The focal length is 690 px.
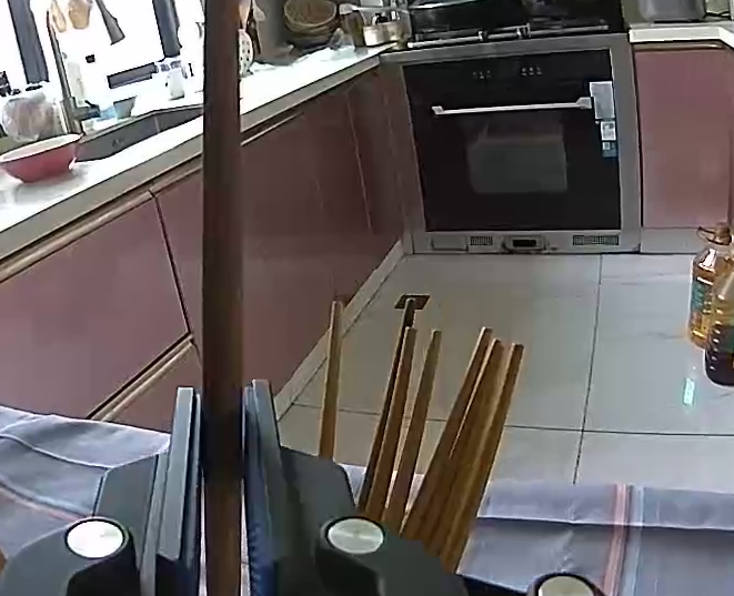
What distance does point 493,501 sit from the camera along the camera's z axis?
407mm

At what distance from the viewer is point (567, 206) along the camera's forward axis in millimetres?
2385

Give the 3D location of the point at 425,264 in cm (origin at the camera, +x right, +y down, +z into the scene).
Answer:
(22.3, -12.2, 256.8)

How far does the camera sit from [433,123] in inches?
94.57

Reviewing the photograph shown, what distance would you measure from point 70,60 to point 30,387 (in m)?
1.09

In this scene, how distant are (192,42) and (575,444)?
1857mm

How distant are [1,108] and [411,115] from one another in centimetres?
144.5

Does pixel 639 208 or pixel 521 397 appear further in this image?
pixel 639 208

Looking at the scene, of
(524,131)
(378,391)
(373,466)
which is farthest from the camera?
(524,131)

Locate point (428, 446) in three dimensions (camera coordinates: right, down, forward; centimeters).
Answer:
(15.6, 35.9, 163.3)

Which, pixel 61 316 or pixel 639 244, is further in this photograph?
pixel 639 244

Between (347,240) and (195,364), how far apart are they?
2.948ft

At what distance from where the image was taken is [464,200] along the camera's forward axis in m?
2.52

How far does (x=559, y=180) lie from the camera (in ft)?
7.72

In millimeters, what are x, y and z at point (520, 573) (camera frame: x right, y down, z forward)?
(92, 155, 360)

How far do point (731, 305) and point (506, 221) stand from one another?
42.13 inches

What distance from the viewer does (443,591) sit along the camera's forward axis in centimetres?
7.6

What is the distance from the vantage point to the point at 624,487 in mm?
394

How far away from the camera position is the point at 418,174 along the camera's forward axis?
251.8cm

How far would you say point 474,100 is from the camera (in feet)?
7.60

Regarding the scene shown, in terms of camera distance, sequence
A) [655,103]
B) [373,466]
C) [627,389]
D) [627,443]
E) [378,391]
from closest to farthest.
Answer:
[373,466] → [627,443] → [627,389] → [378,391] → [655,103]

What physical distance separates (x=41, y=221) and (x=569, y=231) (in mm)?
1926

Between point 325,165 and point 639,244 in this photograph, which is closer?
point 325,165
